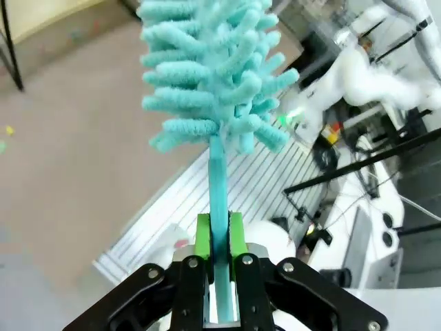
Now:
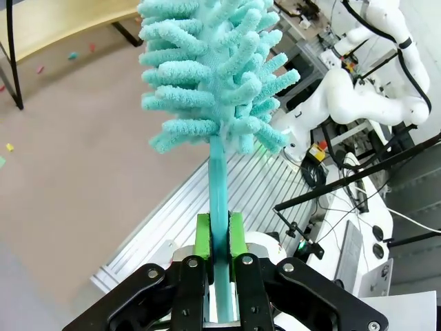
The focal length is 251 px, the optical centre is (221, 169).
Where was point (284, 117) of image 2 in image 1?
[295, 97]
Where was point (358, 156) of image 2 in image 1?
[371, 140]
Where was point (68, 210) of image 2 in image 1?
[69, 193]
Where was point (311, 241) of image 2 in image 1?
[320, 227]
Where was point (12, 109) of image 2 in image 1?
[13, 91]
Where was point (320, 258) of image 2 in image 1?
[328, 244]
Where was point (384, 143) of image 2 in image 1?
[397, 128]
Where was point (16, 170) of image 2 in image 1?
[17, 153]
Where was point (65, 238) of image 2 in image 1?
[65, 222]
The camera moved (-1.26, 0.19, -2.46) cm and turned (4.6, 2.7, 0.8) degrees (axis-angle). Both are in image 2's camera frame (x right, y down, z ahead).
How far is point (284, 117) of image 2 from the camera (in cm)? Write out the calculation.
Match in image 1: (295, 97)
Lens distortion: too large to triangulate
Depth by eye ≈ 102.5 cm
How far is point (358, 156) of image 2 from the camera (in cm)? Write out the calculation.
Match in image 1: (371, 140)
Lens distortion: too large to triangulate
Depth by eye ≈ 272.1 cm
